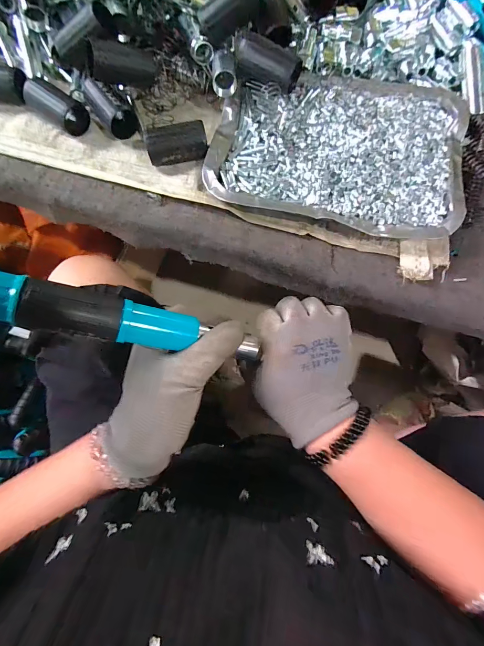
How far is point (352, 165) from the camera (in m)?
0.32
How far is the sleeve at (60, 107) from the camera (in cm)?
34.4
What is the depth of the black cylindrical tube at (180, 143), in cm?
33.4
